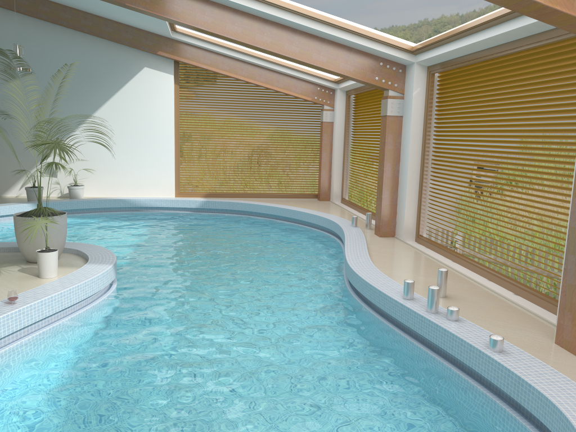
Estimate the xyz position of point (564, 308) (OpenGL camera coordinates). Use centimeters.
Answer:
(245, -82, -442)

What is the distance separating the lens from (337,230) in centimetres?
1003

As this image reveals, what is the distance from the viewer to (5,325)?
4643mm

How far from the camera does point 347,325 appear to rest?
18.1 feet

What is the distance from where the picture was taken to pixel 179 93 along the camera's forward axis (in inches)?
528

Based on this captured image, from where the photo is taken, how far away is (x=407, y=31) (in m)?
17.3

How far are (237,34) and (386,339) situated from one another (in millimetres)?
5533

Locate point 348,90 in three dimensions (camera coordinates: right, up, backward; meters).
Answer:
(1.58, 3.29, -13.06)

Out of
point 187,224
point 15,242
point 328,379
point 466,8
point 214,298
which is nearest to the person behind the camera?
point 328,379

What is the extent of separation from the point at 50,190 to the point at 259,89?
622 centimetres

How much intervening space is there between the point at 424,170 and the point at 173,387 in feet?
19.5

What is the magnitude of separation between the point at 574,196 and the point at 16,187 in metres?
12.9

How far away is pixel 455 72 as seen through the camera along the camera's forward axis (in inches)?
311

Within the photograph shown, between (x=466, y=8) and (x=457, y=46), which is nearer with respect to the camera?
(x=457, y=46)

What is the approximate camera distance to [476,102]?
730 cm

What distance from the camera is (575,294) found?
428 centimetres

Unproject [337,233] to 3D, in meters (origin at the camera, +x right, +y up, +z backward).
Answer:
(1.00, -0.35, -9.98)

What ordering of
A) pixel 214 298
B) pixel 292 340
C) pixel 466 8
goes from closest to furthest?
pixel 292 340 < pixel 214 298 < pixel 466 8

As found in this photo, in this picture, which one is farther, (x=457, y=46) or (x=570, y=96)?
(x=457, y=46)

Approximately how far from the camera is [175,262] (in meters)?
7.94

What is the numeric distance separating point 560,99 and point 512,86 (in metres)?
0.94

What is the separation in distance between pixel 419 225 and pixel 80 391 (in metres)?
6.28
